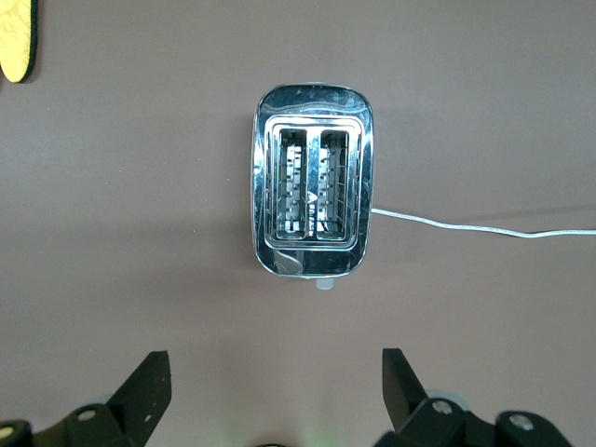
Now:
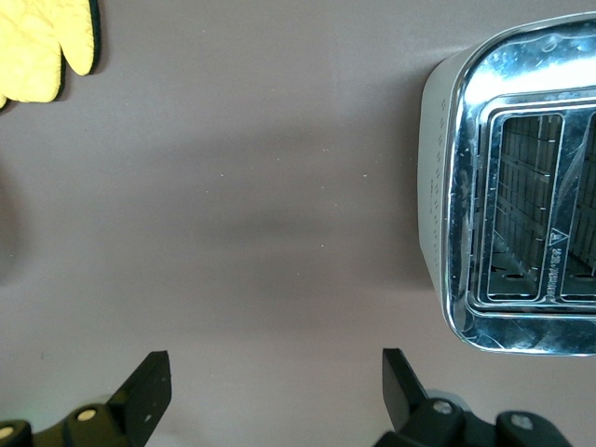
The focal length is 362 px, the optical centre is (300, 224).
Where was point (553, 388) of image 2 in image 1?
[359, 348]
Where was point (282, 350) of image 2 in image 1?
[156, 321]
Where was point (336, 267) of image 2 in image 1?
[204, 249]
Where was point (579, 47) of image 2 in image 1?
[311, 97]
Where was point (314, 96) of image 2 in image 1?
[195, 121]
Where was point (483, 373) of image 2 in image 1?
[311, 338]
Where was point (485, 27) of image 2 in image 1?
hidden
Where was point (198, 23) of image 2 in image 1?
[116, 62]
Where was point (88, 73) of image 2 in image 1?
[20, 81]
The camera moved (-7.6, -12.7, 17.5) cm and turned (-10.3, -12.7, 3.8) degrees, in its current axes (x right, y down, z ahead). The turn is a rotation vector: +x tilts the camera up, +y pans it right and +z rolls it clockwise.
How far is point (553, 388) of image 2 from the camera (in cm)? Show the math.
Match in image 1: (359, 348)
Lens distortion: small
Corrected for the turn = (359, 348) rotated by (10.3, 12.7, -3.8) degrees = (448, 277)
Shift in y = 277 - 388 = -111 px
Pixels from centre = 277 - 224 = 53 px
Depth = (focal length * move down - pixels from centre * move ahead) / shift = (362 * (-12.7) - 53 * 17.5) / (-111) = (-4597.4 - 927.5) / (-111) = -5524.9 / (-111) = 49.8 cm
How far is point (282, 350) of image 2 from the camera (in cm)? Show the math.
Match in image 1: (156, 321)
Lens distortion: small
Corrected for the turn = (156, 321) rotated by (10.3, 12.7, -3.8) degrees = (250, 256)
Shift in y = 256 - 350 = -94 px
Pixels from centre = 256 - 224 = 32 px
Depth = (focal length * move down - pixels from centre * move ahead) / shift = (362 * (-12.7) - 32 * 17.5) / (-94) = (-4597.4 - 560) / (-94) = -5157.4 / (-94) = 54.9 cm
